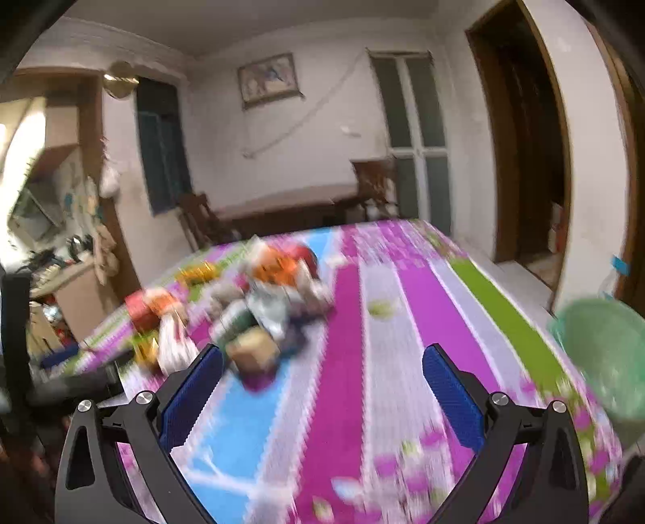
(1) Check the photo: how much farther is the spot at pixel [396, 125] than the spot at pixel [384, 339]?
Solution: About 180.1 cm.
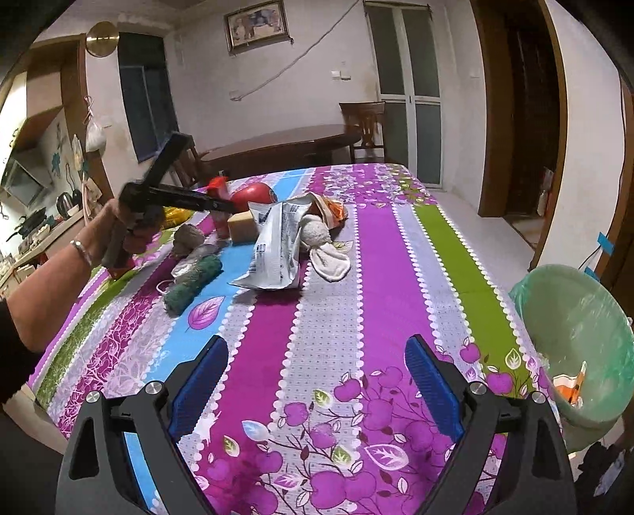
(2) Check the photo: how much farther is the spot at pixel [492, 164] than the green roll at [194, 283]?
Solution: About 125.9 cm.
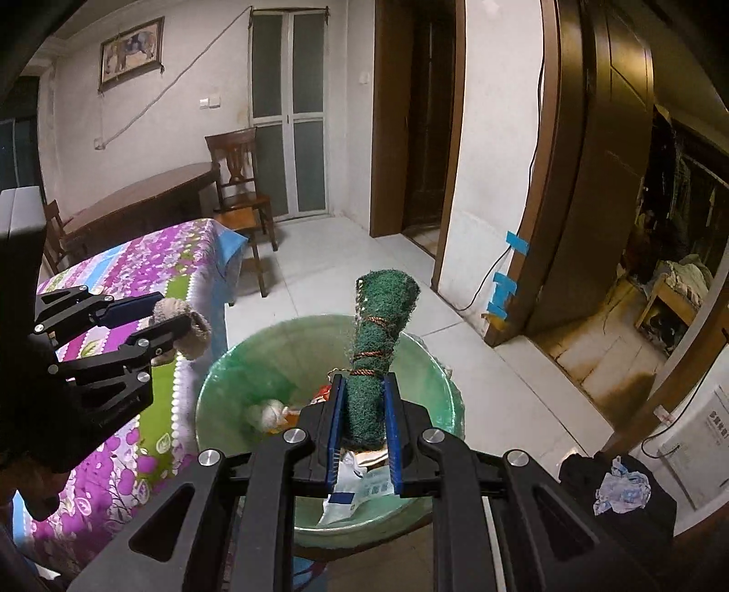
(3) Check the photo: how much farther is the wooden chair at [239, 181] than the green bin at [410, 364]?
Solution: About 168.4 cm.
